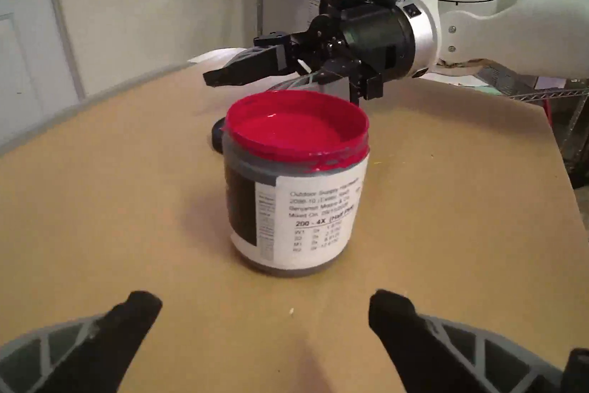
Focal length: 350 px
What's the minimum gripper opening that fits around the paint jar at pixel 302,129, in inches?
2.5 in.

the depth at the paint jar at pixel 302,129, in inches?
7.2 in.

